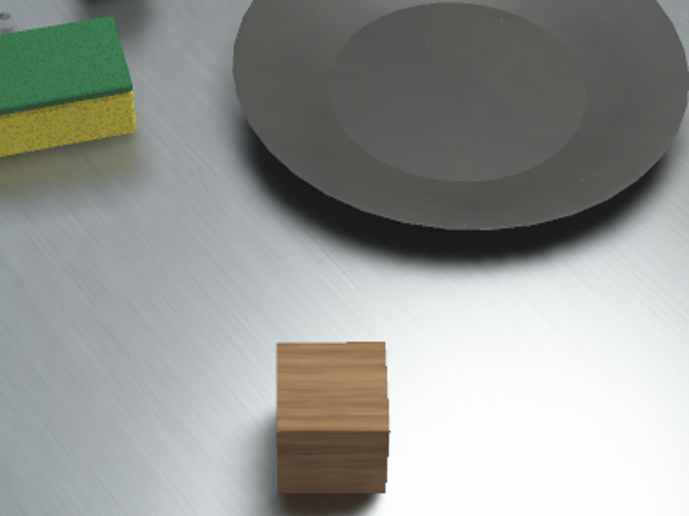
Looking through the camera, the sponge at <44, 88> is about 910 millimeters away.
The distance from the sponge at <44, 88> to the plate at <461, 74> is 232 millimeters.
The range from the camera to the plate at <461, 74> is 971 millimeters.
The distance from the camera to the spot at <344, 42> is 986 millimeters.
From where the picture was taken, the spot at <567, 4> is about 1000 millimeters away.
